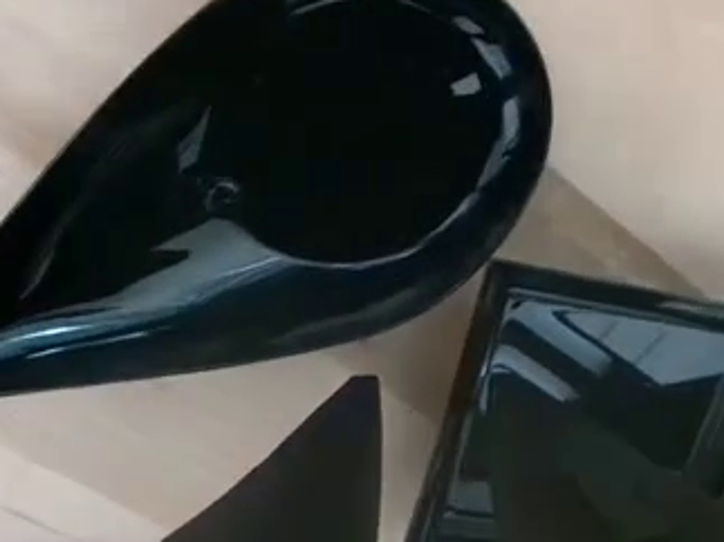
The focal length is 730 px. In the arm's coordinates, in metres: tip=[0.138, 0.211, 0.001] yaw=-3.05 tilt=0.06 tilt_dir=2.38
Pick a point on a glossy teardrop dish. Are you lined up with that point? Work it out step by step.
Glossy teardrop dish: at (267, 209)
Spot straight below the gripper: (440, 403)
Gap right in the picture ~ -0.024 m
Gap up in the picture ~ 0.031 m
Picture right, in the arm's axes = (cos(yaw), sin(yaw)) = (cos(-3.05), sin(-3.05)) = (-0.996, -0.091)
Picture up, in the arm's axes = (-sin(yaw), cos(yaw)) = (0.091, -0.996)
Move = gap right * picture right + gap up * picture up = -0.024 * (-0.996, -0.091) + 0.031 * (0.091, -0.996) = (0.027, -0.029) m
Goal = tip + move = (0.138, 0.211) + (0.027, -0.029) = (0.165, 0.182) m
Length of the move = sqrt(0.027**2 + (-0.029)**2) = 0.040 m
Lined up (within 0.02 m)? 0.040 >= 0.02, so no
